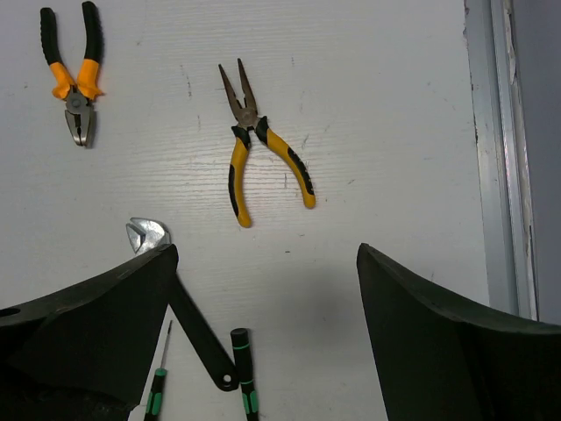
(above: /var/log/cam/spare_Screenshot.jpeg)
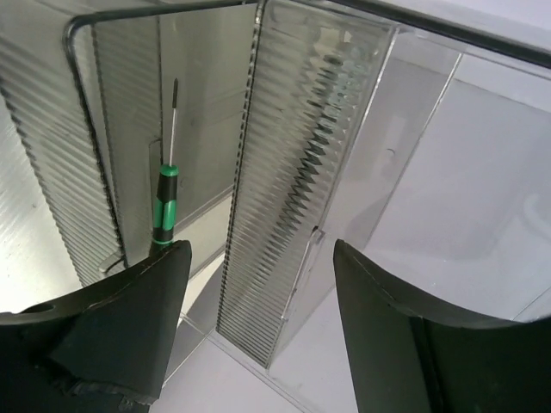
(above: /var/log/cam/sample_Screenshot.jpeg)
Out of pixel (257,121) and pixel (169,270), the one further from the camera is pixel (257,121).
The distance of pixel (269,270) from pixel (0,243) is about 16 centimetres.
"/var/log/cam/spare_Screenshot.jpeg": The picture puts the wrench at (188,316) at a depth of 33 centimetres.
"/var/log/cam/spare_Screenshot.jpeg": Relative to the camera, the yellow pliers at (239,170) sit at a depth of 32 centimetres.
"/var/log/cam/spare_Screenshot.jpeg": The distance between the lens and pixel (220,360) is 33 centimetres.
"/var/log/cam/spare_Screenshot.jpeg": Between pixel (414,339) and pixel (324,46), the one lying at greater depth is pixel (324,46).
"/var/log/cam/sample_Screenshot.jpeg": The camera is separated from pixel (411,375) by 7 centimetres.
